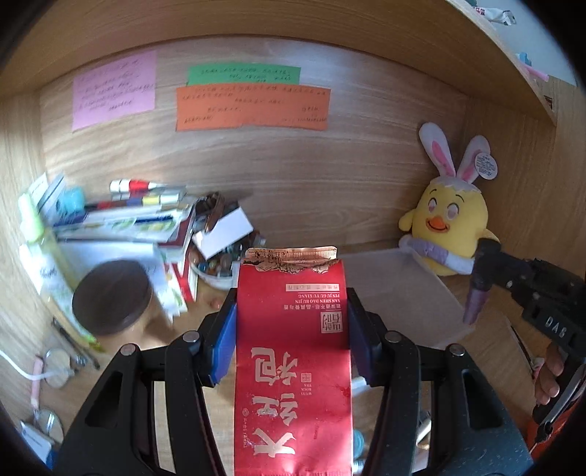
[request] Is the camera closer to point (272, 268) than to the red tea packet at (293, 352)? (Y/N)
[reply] N
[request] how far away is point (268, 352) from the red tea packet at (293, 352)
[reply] 0.4 inches
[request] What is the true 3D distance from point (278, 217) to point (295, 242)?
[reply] 2.4 inches
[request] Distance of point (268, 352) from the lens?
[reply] 3.6 inches
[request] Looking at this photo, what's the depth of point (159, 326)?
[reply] 6.1 inches
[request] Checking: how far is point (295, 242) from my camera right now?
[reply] 15.5 inches
